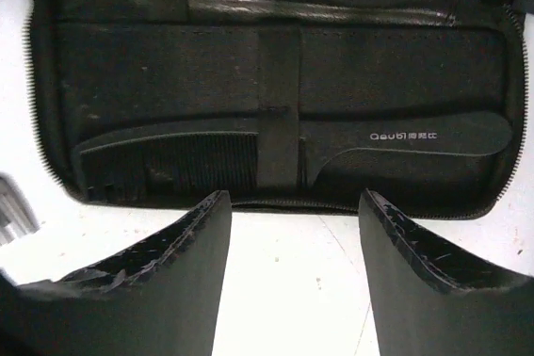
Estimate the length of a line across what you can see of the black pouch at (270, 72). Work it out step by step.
Physical span ≈ 22.5 cm
Endpoints: (32, 72), (525, 72)
Apparent span = 525 - 32 = 493 px
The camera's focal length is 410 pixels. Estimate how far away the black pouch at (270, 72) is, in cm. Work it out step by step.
Distance from the camera = focal length * physical span / apparent span = 410 * 22.5 / 493 = 18.7 cm
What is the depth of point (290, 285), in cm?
21.7
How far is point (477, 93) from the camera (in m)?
0.180
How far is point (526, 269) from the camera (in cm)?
21.2
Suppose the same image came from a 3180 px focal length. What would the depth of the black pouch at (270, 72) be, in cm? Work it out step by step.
Distance from the camera = focal length * physical span / apparent span = 3180 * 22.5 / 493 = 145.1 cm
